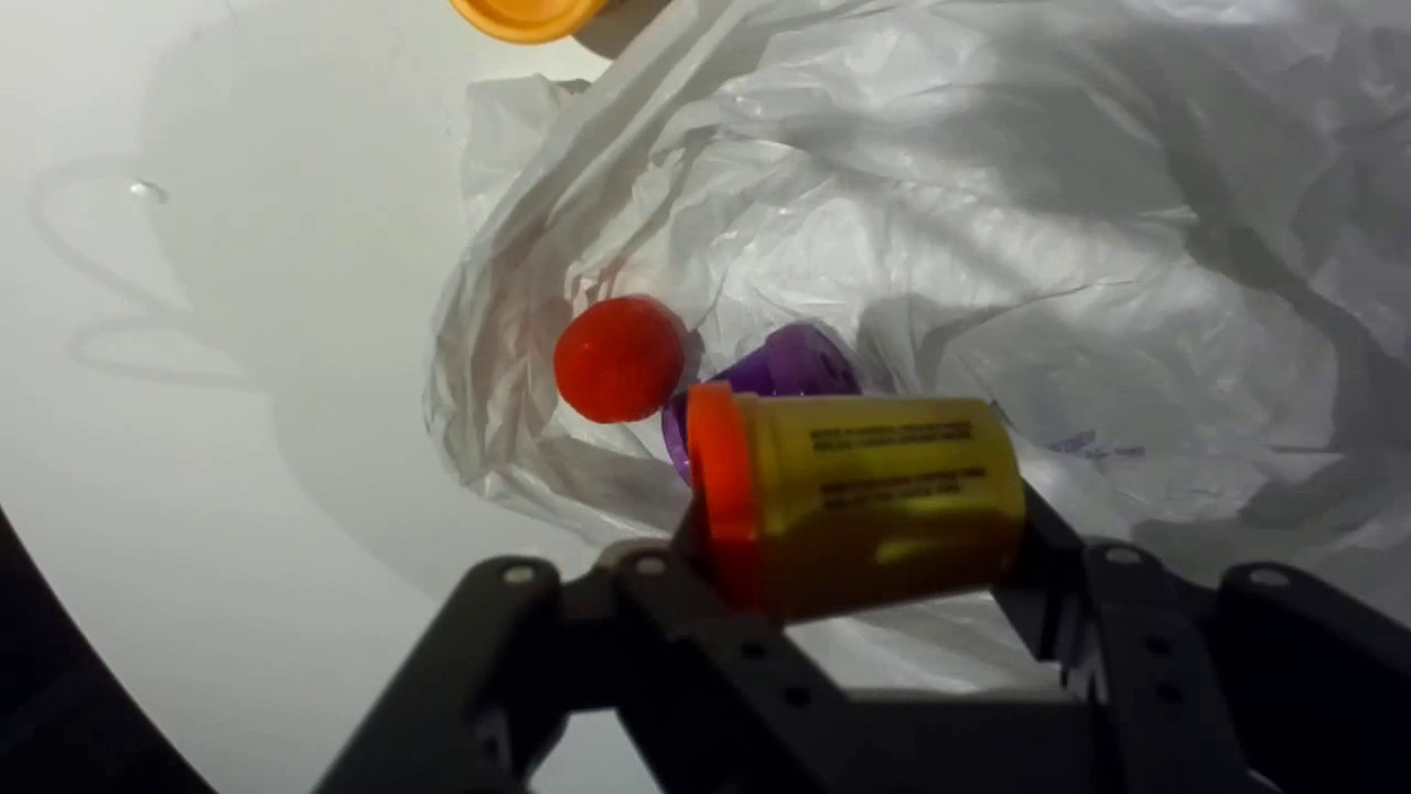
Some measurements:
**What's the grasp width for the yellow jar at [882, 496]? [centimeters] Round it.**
4

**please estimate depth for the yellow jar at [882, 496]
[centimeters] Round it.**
14

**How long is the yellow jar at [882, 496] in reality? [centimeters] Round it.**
6

